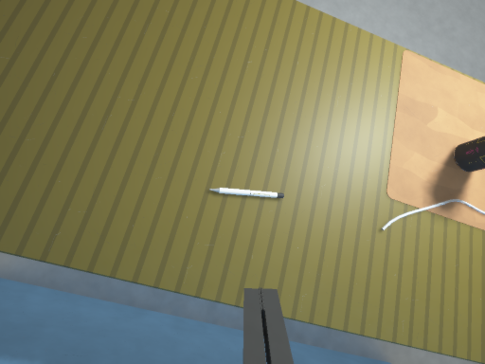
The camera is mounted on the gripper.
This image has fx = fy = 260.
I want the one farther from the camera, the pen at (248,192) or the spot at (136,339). the spot at (136,339)
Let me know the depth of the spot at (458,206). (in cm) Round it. 45 centimeters
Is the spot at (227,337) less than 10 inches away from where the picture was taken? no
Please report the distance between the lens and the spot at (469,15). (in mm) 1532 millimeters
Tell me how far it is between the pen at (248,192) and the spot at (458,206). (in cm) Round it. 38 centimeters
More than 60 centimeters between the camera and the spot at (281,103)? no
